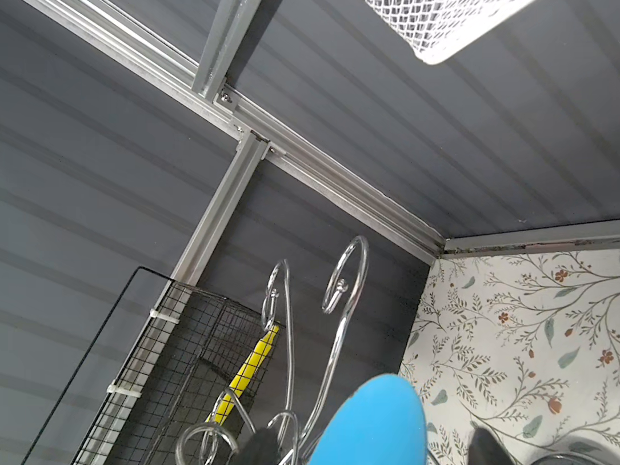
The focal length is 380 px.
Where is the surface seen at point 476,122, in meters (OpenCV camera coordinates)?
(0.186, -0.115, 0.401)

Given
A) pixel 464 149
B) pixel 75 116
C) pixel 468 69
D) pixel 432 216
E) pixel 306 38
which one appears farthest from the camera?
pixel 432 216

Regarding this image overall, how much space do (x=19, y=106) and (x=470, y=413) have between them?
65.8 cm

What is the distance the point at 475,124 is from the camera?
405 mm

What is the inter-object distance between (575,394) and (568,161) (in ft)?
0.775

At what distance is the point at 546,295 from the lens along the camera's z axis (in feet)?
1.468

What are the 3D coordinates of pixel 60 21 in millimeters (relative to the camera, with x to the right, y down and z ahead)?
(-303, -248, 536)

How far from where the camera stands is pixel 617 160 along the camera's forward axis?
1.147 ft

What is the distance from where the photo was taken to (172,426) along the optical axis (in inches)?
21.10

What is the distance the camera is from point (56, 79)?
21.01 inches

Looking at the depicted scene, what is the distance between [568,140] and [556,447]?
30.1 cm

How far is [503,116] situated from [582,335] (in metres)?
0.245

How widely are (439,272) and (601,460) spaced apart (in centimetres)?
36.1

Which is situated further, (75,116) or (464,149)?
(75,116)

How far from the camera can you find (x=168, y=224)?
0.567 m

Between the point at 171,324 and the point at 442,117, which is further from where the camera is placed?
the point at 171,324

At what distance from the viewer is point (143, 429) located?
527 millimetres

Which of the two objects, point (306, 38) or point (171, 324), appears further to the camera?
point (171, 324)

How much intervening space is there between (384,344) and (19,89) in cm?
61.1

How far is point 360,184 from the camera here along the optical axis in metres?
0.655

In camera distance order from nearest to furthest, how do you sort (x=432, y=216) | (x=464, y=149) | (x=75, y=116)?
1. (x=464, y=149)
2. (x=75, y=116)
3. (x=432, y=216)

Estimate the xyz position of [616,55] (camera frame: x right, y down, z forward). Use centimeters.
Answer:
(23.8, -12.9, 26.1)

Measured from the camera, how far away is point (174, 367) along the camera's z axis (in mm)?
543
